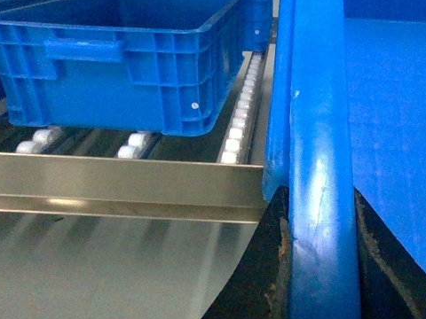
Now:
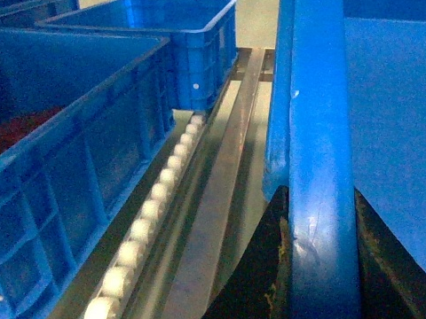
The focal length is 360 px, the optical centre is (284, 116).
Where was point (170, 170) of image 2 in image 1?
[252, 83]
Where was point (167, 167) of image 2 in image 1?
[248, 82]
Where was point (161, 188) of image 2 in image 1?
[250, 91]
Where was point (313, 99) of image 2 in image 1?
moved
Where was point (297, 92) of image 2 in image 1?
moved
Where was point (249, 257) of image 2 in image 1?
on the gripper
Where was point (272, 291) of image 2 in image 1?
on the gripper
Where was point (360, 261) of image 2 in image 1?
on the gripper
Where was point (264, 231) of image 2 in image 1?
on the gripper
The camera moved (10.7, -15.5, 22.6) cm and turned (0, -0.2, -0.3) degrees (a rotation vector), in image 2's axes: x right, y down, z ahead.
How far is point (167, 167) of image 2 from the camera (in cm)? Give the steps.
Same point in image 1: (248, 82)
Lens distortion: small
With the camera's turn undone = (248, 82) rotated by (0, 0.2, 0.3) degrees = (249, 82)
Parallax in y = 82 - 167 = -85 px
Pixels from centre = 82 - 116 = -34 px
Depth = (focal length * move down - pixels from centre * move ahead) / parallax = (360 * (-15.5) - (-34) * 22.6) / (-85) = (-5580 - (-768.4)) / (-85) = -4811.6 / (-85) = 56.6 cm
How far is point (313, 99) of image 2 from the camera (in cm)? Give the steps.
Same point in image 1: it moved, so can't triangulate
Depth by eye ≈ 9.5 cm
